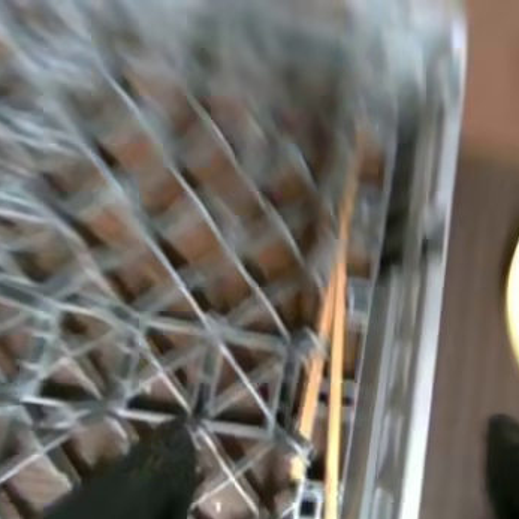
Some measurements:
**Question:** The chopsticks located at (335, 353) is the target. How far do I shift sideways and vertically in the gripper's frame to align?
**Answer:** 0.2 centimetres to the right, 11.6 centimetres down

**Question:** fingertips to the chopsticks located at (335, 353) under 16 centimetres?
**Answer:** no

